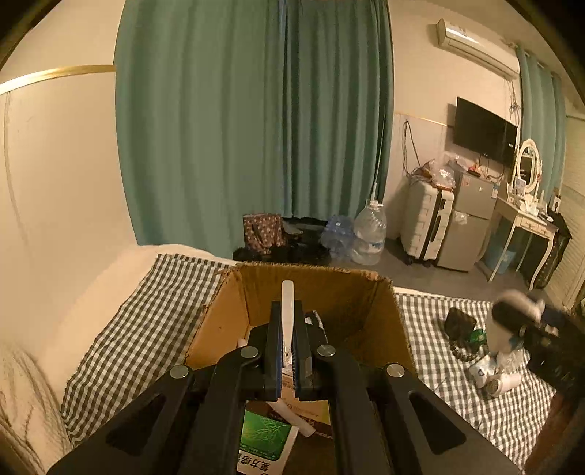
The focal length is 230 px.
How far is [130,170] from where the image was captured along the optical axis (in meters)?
0.60

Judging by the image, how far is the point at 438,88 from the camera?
1130 mm

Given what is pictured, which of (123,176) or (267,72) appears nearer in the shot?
(123,176)

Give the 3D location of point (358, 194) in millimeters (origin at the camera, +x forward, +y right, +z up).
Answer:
(1883, 672, 503)

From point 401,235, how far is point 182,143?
5.782 feet

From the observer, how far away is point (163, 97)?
1.831 feet

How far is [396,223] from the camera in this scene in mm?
1842

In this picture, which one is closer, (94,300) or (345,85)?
(94,300)

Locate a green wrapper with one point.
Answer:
(479, 334)

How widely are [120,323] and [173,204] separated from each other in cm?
54.7

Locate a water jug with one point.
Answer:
(369, 234)

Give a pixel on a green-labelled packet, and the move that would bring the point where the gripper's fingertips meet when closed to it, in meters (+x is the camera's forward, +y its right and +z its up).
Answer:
(266, 439), offset (0.039, -0.017, -0.157)

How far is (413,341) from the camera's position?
0.34 meters

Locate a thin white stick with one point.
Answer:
(287,294)

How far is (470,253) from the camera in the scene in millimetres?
1350

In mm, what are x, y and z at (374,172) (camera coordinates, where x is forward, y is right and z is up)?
(1726, 774, 668)

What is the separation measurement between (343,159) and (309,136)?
358 mm

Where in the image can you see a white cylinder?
(506,383)

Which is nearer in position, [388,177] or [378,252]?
[378,252]

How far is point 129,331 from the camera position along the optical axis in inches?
13.48

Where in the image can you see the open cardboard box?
[350,292]

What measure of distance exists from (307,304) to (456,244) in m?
1.66

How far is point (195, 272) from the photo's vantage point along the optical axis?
48.5 centimetres
